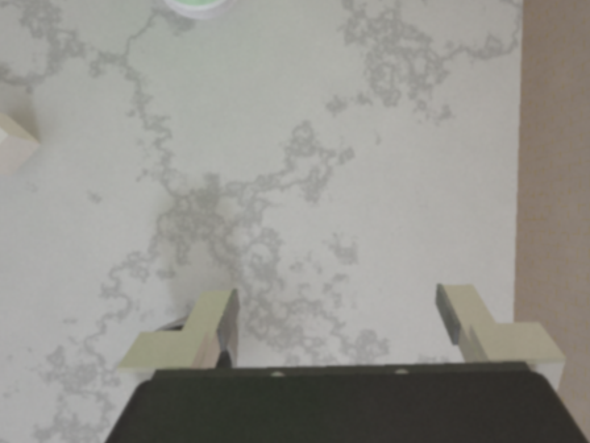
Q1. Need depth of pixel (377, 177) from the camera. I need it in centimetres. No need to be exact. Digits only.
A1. 40

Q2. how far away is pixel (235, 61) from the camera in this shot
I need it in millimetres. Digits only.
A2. 401

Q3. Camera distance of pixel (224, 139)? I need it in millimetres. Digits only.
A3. 402

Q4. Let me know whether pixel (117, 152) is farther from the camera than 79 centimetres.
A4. No.

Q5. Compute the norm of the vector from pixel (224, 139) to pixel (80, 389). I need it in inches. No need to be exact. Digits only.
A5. 12

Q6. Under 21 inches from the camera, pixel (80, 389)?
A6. Yes.

